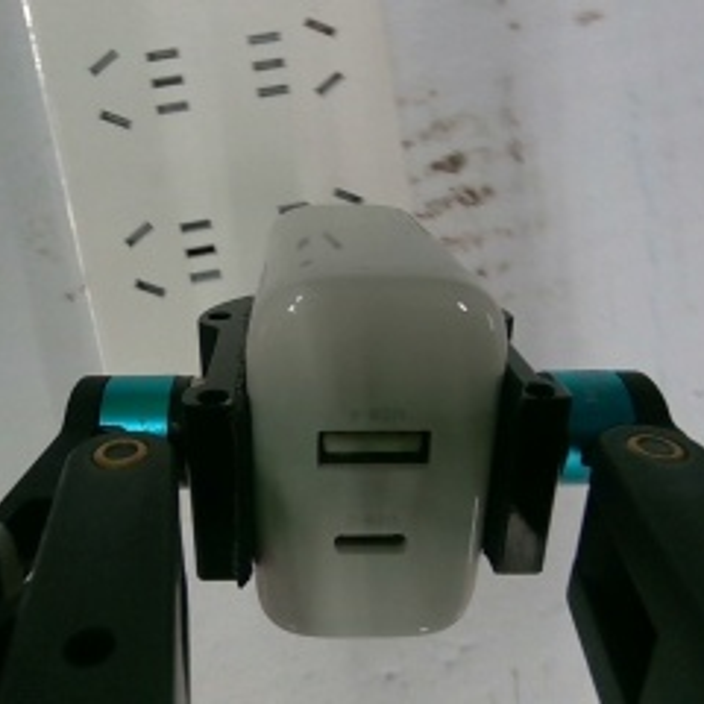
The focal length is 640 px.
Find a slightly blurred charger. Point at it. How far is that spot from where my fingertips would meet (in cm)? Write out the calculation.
Where the fingertips would meet: at (337, 388), depth ~ 11.2 cm
Slightly blurred charger: at (376, 426), depth ~ 8.3 cm
Forward = object depth - fingertip depth = 8.3 - 11.2 = -2.9 cm
Right of the fingertips ~ 0.3 cm
Down from the fingertips ~ 0.3 cm
Straight-line distance = sqrt(forward**2 + right**2 + down**2) = sqrt((-2.9)**2 + 0.3**2 + 0.3**2) = 2.9 cm
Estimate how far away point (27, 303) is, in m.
0.188
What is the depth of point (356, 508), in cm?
8.7
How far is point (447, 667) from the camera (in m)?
0.214
